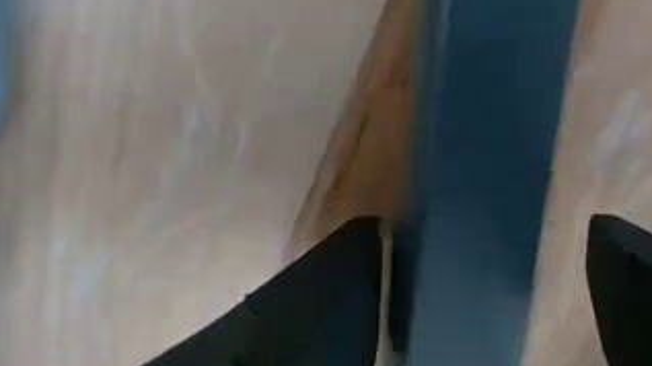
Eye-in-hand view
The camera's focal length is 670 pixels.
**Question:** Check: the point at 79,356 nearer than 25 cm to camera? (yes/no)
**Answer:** yes

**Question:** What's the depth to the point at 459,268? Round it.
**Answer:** approximately 10 cm

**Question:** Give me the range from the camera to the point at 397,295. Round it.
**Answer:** approximately 11 cm

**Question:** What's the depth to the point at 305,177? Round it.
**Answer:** approximately 10 cm

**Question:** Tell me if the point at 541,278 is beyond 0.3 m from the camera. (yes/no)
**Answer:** no

